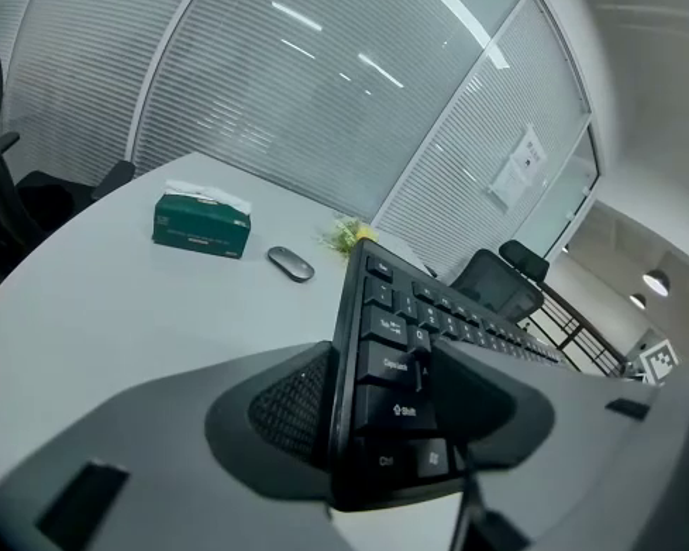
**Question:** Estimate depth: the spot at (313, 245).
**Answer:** It's about 56.6 centimeters away.

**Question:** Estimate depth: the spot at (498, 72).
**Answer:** It's about 54.7 centimeters away.

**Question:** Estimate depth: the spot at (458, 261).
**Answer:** It's about 128.3 centimeters away.

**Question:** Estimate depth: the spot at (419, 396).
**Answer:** It's about 9.3 centimeters away.

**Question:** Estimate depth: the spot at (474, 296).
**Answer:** It's about 113.3 centimeters away.

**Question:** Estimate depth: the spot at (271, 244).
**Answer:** It's about 47.6 centimeters away.

